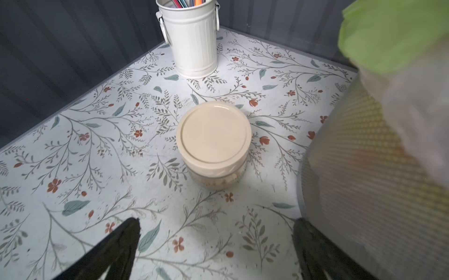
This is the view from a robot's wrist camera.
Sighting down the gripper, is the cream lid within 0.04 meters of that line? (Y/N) Y
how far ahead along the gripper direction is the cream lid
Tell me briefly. Roughly 0.089 meters.
